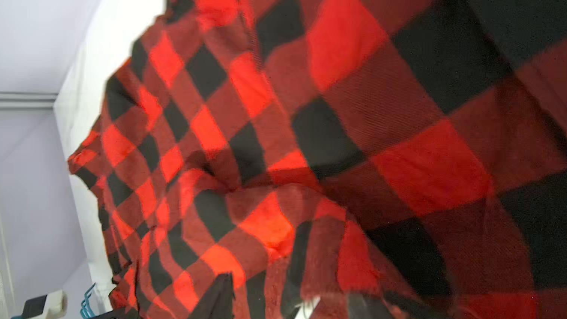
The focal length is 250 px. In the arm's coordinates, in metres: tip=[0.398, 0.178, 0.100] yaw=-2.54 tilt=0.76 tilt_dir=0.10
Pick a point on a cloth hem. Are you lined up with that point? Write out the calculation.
Cloth hem: at (322, 197)
Going straight down, the gripper lands at: (361, 218)
Gap right in the picture: about -0.019 m
Gap up in the picture: about 0.012 m
Picture right, in the arm's axes = (cos(yaw), sin(yaw)) = (cos(-2.54), sin(-2.54)) = (-0.824, -0.566)
Picture up, in the arm's axes = (-sin(yaw), cos(yaw)) = (0.566, -0.824)
Move = gap right * picture right + gap up * picture up = -0.019 * (-0.824, -0.566) + 0.012 * (0.566, -0.824) = (0.022, 0.001) m
Target = tip + move = (0.398, 0.178) + (0.022, 0.001) = (0.420, 0.179) m
Distance to move = sqrt(0.022^2 + 0.001^2) = 0.022 m
Lined up (within 0.02 m)? 0.022 >= 0.02, so no
